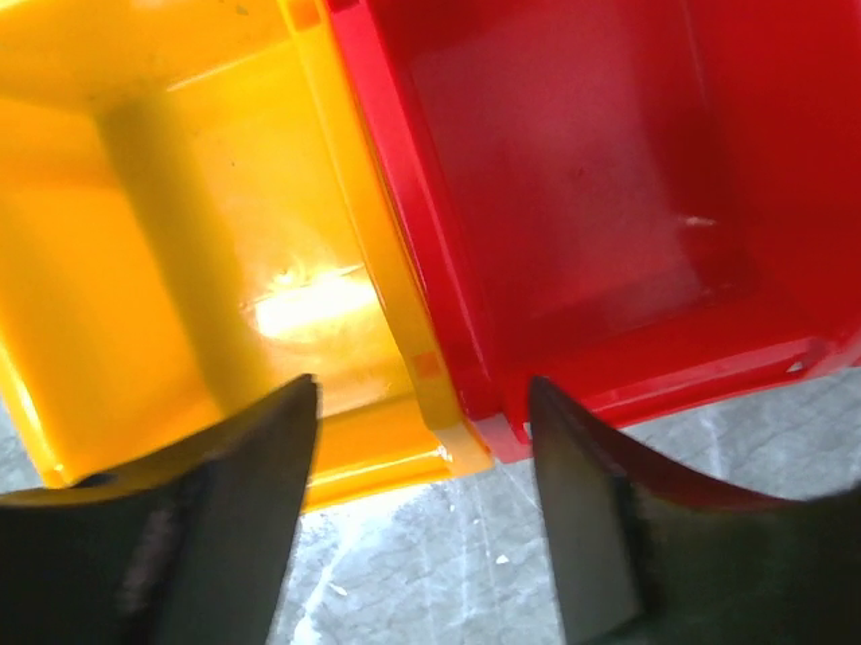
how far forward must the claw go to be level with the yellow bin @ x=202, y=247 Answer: 69mm.
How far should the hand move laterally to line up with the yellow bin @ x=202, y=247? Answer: Left 87mm.
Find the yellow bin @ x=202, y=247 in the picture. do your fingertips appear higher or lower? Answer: Lower.
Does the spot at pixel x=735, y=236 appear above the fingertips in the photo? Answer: Yes.
